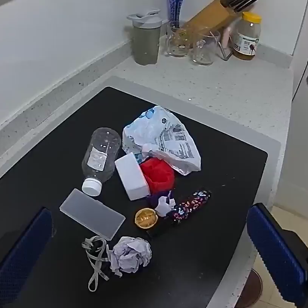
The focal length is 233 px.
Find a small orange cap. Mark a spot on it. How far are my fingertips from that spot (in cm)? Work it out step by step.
Where the fingertips would meet: pixel (146, 203), depth ~ 13.1 cm
Small orange cap: pixel (146, 219), depth ~ 36.1 cm
Ahead = object depth - fingertip depth = 36.1 - 13.1 = 23.0 cm
Right of the fingertips ~ 0.0 cm
Down from the fingertips ~ 8.9 cm
Distance = sqrt(ahead**2 + right**2 + down**2) = sqrt(23.0**2 + 0.0**2 + 8.9**2) = 24.7 cm
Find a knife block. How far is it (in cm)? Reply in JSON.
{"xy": [211, 12], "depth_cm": 65.1}
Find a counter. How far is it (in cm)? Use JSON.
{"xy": [224, 86], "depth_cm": 63.8}
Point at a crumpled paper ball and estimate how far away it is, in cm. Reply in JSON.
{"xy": [131, 255], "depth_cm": 28.6}
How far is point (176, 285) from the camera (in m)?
0.29
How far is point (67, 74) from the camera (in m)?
0.55
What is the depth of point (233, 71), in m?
0.70
